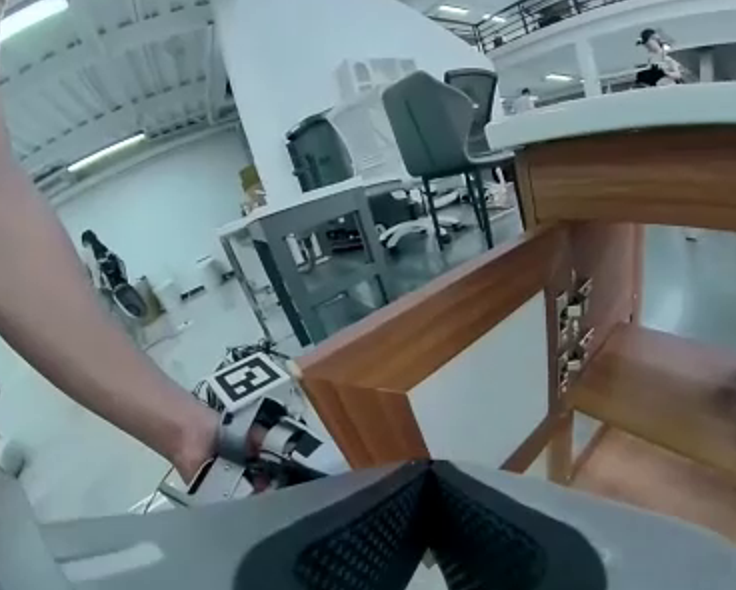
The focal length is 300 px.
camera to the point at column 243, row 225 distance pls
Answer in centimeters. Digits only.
164.8
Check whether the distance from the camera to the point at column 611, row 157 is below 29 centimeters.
yes
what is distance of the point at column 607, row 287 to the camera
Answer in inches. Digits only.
13.2
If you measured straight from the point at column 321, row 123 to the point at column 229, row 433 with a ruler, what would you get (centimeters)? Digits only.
204.8
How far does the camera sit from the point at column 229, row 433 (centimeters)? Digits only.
22.6
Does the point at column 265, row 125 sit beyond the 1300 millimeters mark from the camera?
yes
